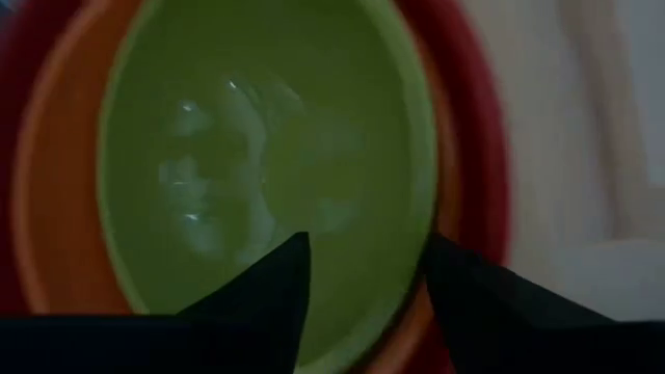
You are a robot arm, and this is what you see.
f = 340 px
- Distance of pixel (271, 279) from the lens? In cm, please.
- About 7.2 cm
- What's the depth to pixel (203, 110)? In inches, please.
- About 7.9 in
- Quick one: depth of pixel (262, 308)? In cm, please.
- About 6.1 cm
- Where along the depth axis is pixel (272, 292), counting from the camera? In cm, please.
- About 6.7 cm
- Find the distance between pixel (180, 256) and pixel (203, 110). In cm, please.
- About 8.7 cm
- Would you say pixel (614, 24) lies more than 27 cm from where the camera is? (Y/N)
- N
